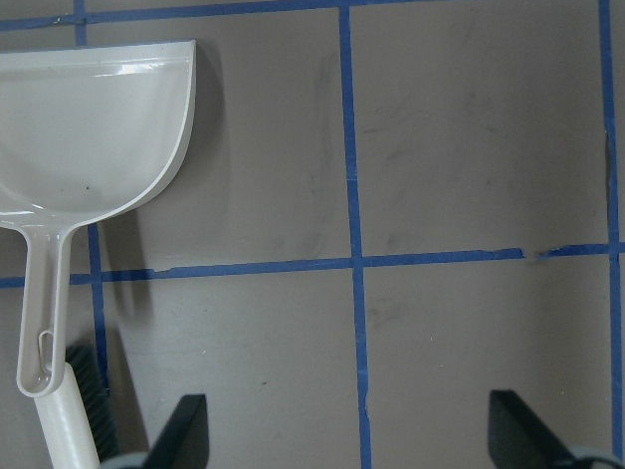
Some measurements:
Query: For this image, determine the depth of the surface at (x=284, y=308).
Result: 0.425 m
Query: Distance of the surface at (x=533, y=240) from camera < 0.2 m?
Result: no
Query: Camera-to-surface at (x=469, y=429) range?
Result: 0.428 m
Query: what depth is the surface at (x=289, y=232) at
Result: 0.421 m
Query: Determine the distance from the surface at (x=469, y=429) to the surface at (x=533, y=240).
Result: 0.186 m
